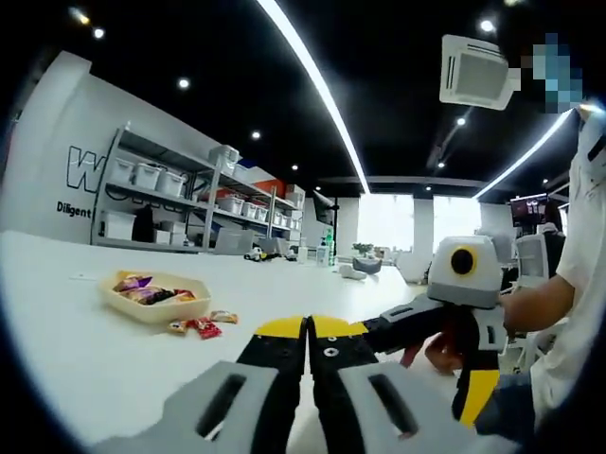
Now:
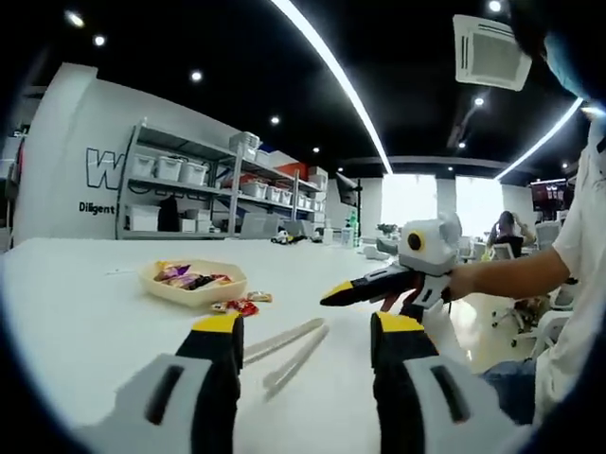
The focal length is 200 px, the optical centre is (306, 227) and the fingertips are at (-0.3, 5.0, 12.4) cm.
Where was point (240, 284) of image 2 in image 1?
[203, 302]
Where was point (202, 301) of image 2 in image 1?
[159, 318]
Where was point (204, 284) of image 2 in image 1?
[164, 299]
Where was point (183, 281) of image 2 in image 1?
[142, 294]
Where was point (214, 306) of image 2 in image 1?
[172, 325]
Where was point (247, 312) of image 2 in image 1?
[208, 334]
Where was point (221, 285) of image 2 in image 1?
[181, 301]
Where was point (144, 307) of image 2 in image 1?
[100, 321]
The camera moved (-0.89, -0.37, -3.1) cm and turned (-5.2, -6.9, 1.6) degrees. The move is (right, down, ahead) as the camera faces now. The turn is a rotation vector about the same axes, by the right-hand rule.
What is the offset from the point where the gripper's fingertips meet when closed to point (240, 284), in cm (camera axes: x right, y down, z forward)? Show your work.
Match in image 1: (203, 302)
Lens distortion: too large to triangulate
Depth by eye ≈ 28.8 cm
Right of the camera ≈ -10.1 cm
Down from the camera ≈ 8.8 cm
Offset = (right, down, depth) - fingertips = (-10.1, 8.8, 28.8) - (-0.3, 5.0, 12.4) = (-9.8, 3.8, 16.4) cm
Would the fingertips close on that exact spot? no
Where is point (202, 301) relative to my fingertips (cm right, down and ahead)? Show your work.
Match in image 1: (159, 318)
Lens distortion: too large to triangulate
Depth by eye ≈ 23.2 cm
Right of the camera ≈ -14.2 cm
Down from the camera ≈ 10.1 cm
Offset = (right, down, depth) - fingertips = (-14.2, 10.1, 23.2) - (-0.3, 5.0, 12.4) = (-13.9, 5.1, 10.8) cm
Would the fingertips close on that exact spot? no
